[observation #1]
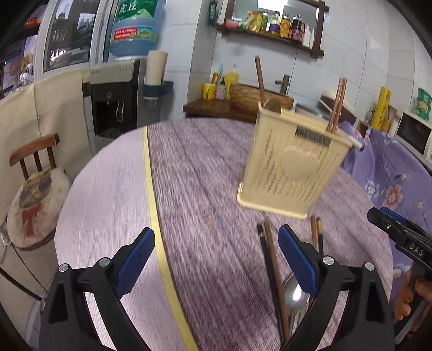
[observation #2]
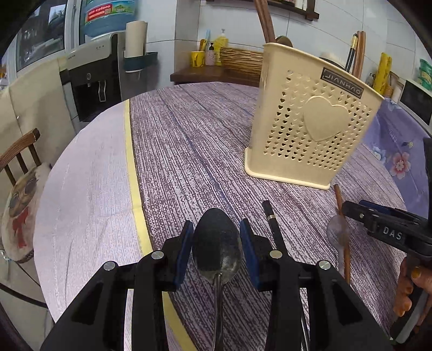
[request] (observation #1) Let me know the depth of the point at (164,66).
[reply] The camera is 57.7cm from the point at (164,66).
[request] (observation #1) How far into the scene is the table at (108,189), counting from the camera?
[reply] That's 24.0cm.
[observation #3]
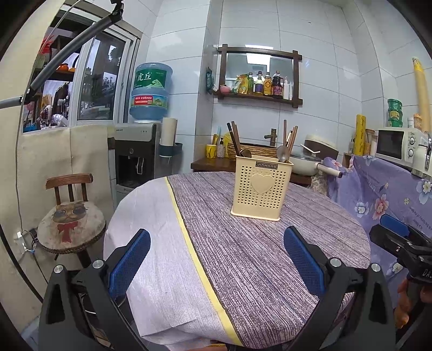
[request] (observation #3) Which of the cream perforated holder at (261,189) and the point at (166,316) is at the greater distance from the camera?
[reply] The cream perforated holder at (261,189) is the more distant one.
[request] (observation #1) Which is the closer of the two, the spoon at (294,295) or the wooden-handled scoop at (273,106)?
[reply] The spoon is closer to the camera.
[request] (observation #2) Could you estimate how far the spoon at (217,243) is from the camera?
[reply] Maybe 10.5cm.
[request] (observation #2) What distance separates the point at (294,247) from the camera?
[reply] 14.1cm, roughly.
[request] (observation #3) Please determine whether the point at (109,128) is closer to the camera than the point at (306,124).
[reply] Yes.
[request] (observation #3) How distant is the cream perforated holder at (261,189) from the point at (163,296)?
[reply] My estimate is 31.2cm.
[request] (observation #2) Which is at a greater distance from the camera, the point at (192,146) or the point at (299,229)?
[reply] The point at (192,146), it's more distant.
